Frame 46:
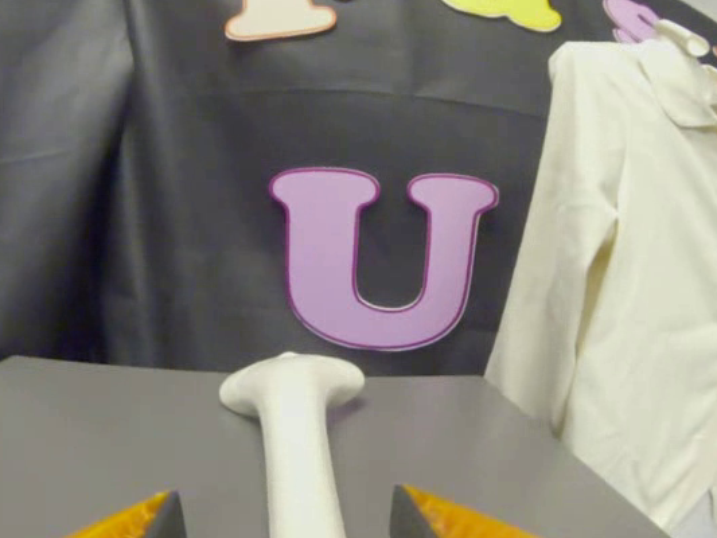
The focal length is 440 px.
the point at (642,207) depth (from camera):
0.291 m
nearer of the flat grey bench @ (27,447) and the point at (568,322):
the flat grey bench @ (27,447)
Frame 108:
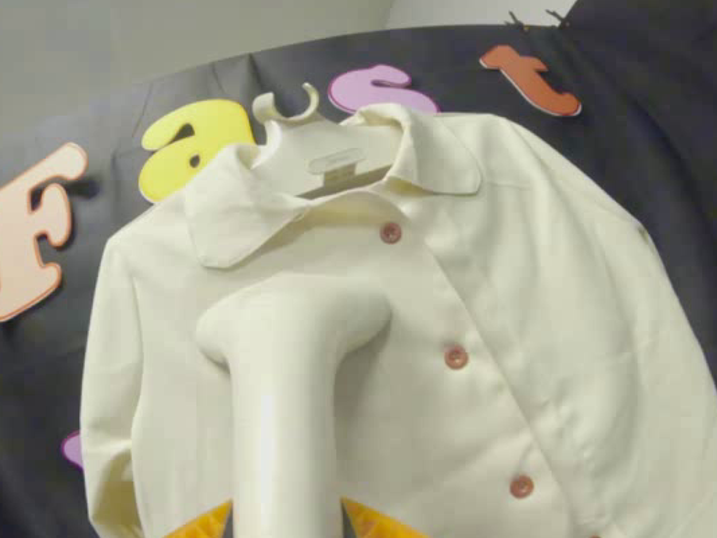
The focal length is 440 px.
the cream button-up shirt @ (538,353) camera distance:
0.264 m
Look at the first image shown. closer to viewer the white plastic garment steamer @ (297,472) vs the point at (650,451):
the white plastic garment steamer @ (297,472)
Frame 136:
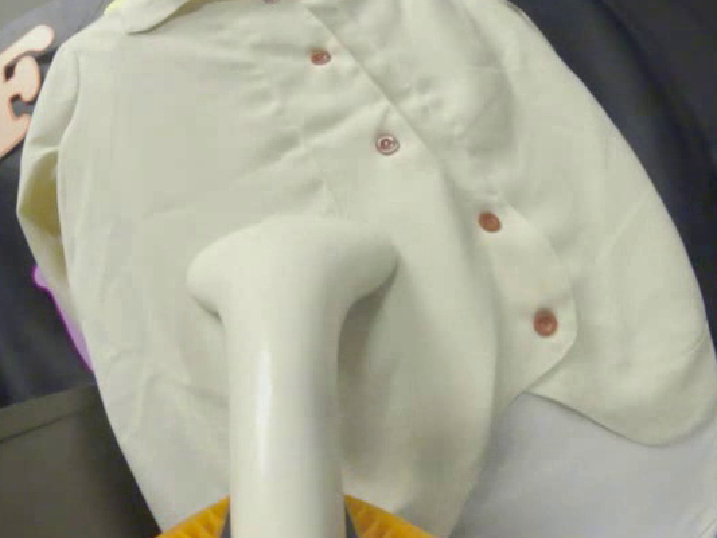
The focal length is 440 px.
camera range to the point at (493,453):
0.221 m
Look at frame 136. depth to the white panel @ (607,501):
0.209 m
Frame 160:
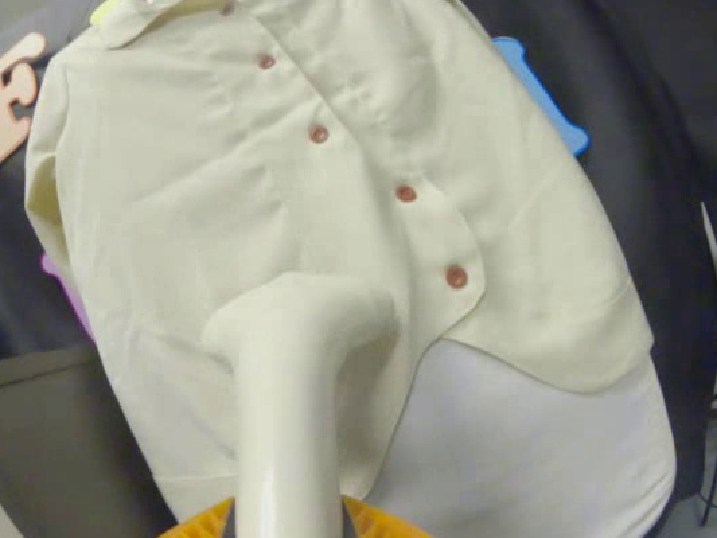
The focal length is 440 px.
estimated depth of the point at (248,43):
0.337 m
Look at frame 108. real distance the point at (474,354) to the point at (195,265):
0.192 m
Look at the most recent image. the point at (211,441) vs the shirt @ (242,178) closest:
the point at (211,441)
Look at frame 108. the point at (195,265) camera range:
0.284 m
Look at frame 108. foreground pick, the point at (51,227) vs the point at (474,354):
the point at (474,354)
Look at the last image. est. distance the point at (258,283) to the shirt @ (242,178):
0.092 m
